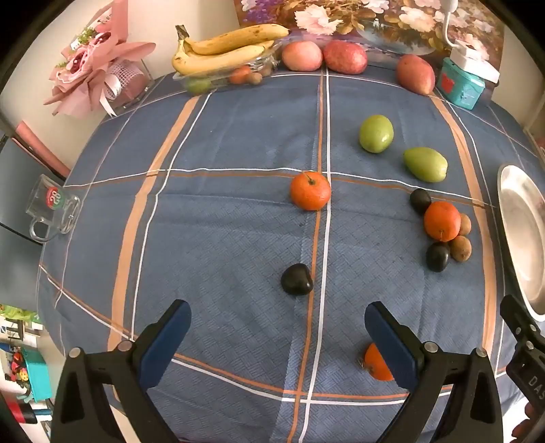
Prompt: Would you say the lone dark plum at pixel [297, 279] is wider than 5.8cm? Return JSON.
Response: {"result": false}

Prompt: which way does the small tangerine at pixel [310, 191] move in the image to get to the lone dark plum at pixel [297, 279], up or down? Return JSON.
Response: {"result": "down"}

